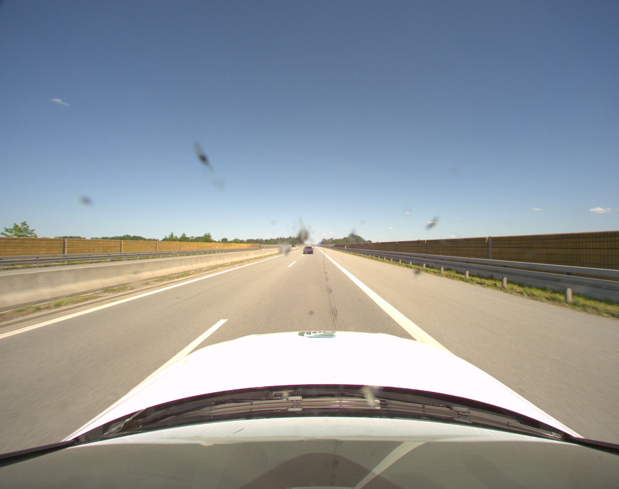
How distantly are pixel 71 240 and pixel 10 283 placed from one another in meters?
21.9

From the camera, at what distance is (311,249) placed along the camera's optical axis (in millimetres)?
39368

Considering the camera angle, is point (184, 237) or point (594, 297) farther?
point (184, 237)

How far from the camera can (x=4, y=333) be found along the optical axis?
13.7ft

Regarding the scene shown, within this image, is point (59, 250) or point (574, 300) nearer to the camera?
point (574, 300)

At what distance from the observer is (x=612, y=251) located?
631 cm

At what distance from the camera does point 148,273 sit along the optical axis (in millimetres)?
10258

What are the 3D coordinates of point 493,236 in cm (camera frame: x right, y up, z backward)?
(816, 29, -1053)

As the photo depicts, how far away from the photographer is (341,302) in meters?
6.13

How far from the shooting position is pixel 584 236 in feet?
22.8

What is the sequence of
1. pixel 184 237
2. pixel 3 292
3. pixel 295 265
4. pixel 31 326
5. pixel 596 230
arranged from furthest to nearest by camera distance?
pixel 184 237 → pixel 295 265 → pixel 596 230 → pixel 3 292 → pixel 31 326

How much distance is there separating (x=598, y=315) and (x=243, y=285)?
375 inches

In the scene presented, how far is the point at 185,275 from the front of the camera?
11994 millimetres

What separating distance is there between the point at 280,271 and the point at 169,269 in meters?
5.71

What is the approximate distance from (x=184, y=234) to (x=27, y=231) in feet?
92.6

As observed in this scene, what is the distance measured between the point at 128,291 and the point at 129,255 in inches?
902

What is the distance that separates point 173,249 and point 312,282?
35304 mm

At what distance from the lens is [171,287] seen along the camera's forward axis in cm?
874

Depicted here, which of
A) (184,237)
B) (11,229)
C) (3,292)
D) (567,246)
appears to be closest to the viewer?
(3,292)

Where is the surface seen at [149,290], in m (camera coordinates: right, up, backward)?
(-5.89, -1.68, -8.32)

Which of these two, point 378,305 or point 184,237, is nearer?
point 378,305

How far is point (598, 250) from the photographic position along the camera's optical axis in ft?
21.8

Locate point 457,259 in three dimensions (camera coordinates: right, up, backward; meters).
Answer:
(6.68, -0.74, -10.79)
